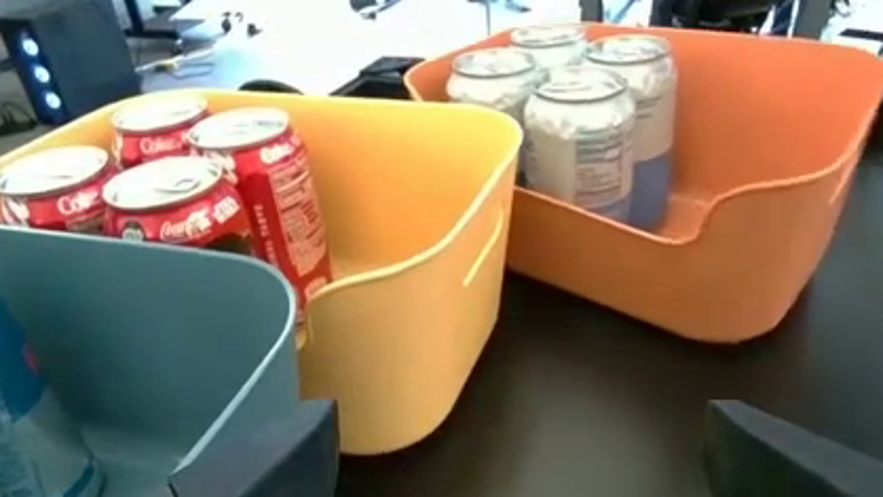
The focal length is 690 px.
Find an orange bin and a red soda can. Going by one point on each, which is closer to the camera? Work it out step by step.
Orange bin: pixel (778, 96), depth ≈ 44.7 cm
Red soda can: pixel (153, 123), depth ≈ 38.0 cm
Comparison: 38.0 < 44.7
Closer to the camera: red soda can
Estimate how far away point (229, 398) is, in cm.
32.0
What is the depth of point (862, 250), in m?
0.461
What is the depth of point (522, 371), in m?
0.386
